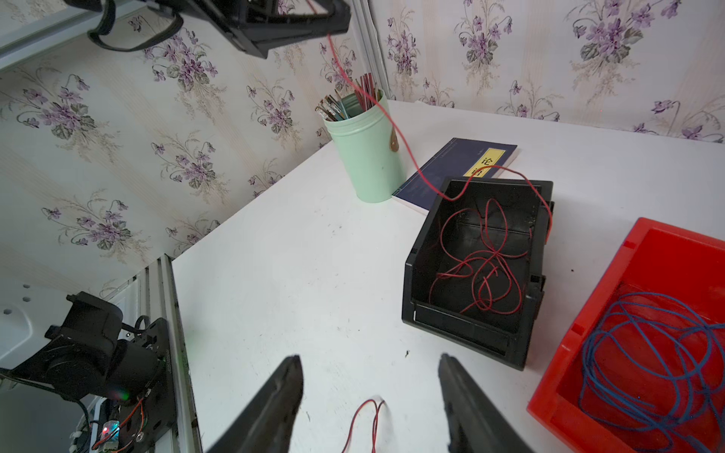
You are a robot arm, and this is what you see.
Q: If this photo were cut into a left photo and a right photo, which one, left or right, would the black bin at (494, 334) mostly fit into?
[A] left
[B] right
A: [B] right
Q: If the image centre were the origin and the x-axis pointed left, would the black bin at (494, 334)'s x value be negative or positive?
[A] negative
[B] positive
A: [A] negative
